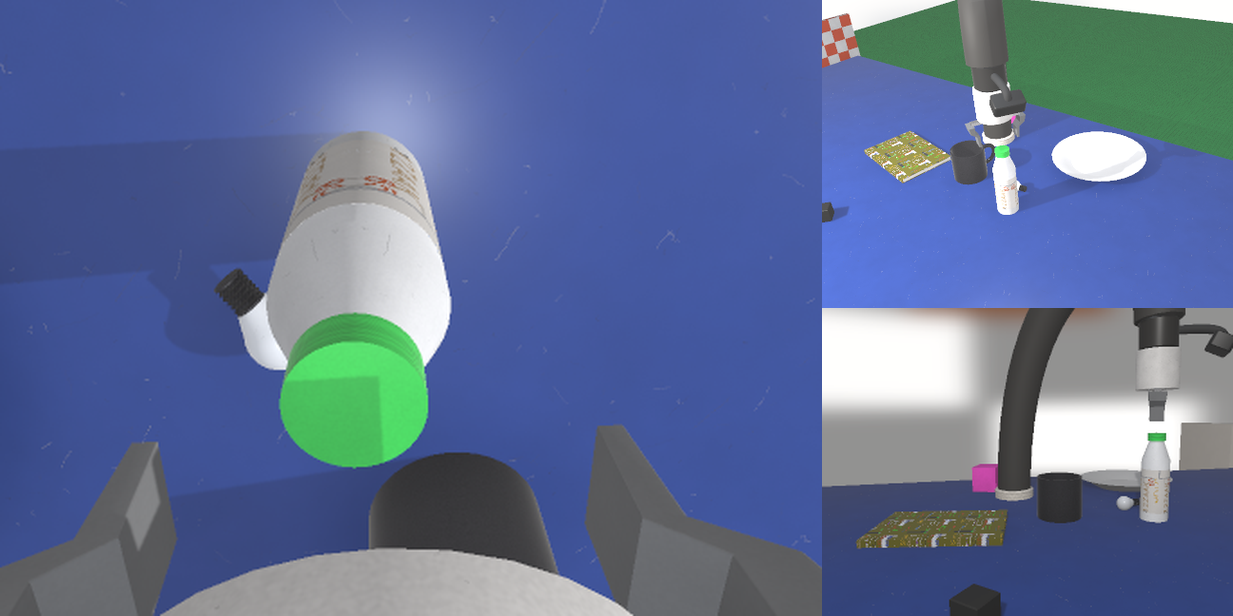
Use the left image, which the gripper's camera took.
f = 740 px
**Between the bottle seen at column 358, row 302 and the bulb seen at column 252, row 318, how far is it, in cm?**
The bulb seen at column 252, row 318 and the bottle seen at column 358, row 302 are 13.2 cm apart.

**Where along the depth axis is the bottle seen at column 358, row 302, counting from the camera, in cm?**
The bottle seen at column 358, row 302 has a depth from the camera of 16.0 cm.

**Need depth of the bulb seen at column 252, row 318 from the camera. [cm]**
From the lens, the bulb seen at column 252, row 318 is about 28.3 cm away.

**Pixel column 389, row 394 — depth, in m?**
Pixel column 389, row 394 has a depth from the camera of 0.148 m.

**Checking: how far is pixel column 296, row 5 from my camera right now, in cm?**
In this image, the depth of pixel column 296, row 5 is roughly 25.8 cm.

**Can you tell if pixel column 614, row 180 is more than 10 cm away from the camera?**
yes

